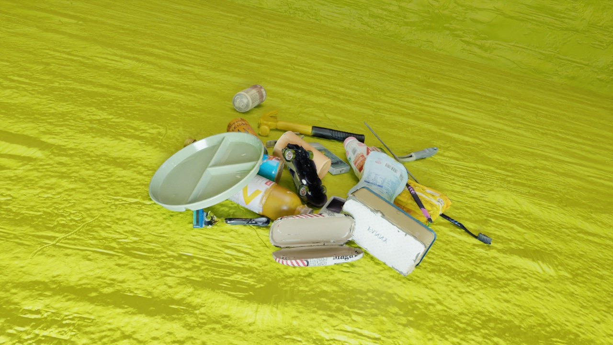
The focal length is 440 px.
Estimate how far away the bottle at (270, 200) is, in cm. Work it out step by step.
Edge pixels: (229, 198), (312, 212)
Actual size ≈ 16.1 cm
Apparent size = √((312 − 229)² + (212 − 198)²) = 84 px
Depth = focal length × actual size ÷ apparent size = 440 × 16.1 ÷ 84 = 84.3 cm
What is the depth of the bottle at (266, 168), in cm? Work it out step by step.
Edge pixels: (188, 138), (281, 175)
Actual size ≈ 21.7 cm
Apparent size = √((281 − 188)² + (175 − 138)²) = 100 px
Depth = focal length × actual size ÷ apparent size = 440 × 21.7 ÷ 100 = 95.5 cm
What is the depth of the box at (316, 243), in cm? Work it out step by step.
Edge pixels: (272, 256), (362, 250)
Actual size ≈ 15.5 cm
Apparent size = √((362 − 272)² + (256 − 250)²) = 90 px
Depth = focal length × actual size ÷ apparent size = 440 × 15.5 ÷ 90 = 75.8 cm
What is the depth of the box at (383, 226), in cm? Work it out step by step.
Edge pixels: (344, 204), (423, 257)
Actual size ≈ 17.5 cm
Apparent size = √((423 − 344)² + (257 − 204)²) = 95 px
Depth = focal length × actual size ÷ apparent size = 440 × 17.5 ÷ 95 = 81.1 cm
